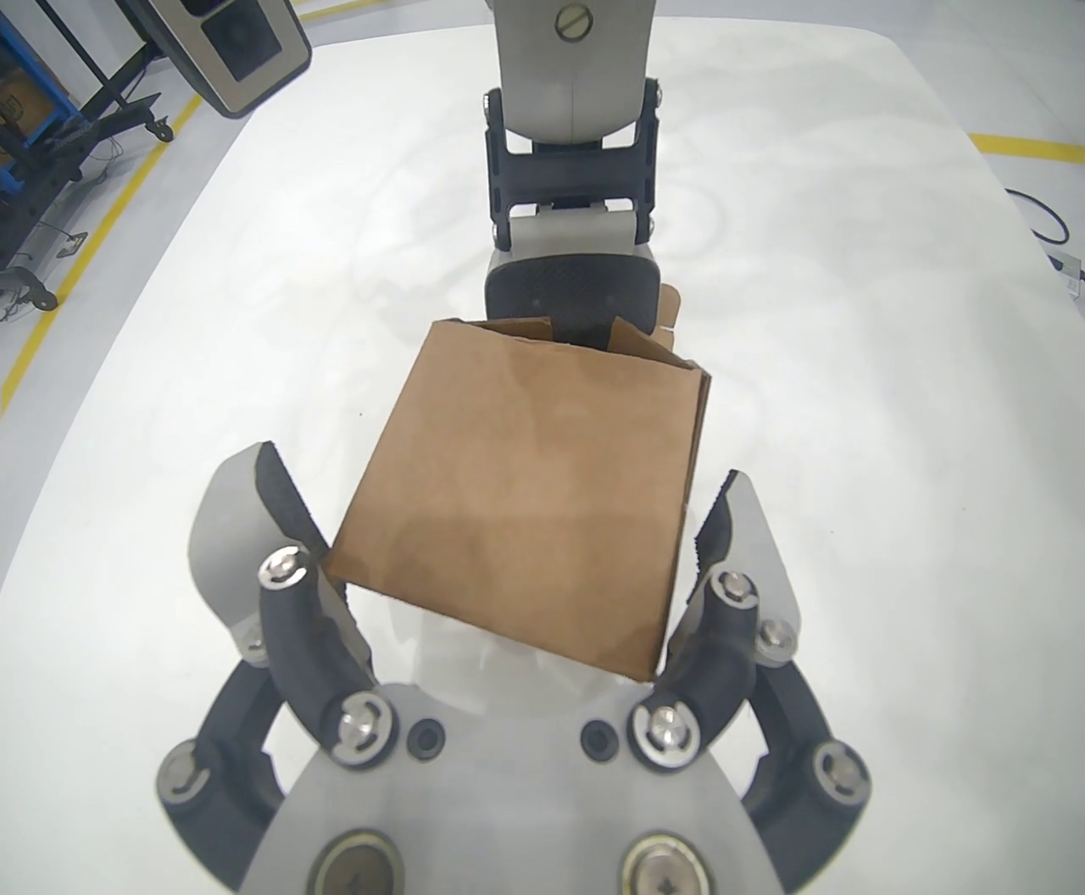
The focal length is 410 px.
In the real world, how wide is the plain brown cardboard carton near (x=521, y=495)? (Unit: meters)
roughly 0.082 meters
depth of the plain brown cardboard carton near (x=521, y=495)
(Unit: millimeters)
Estimated at 103 millimeters.
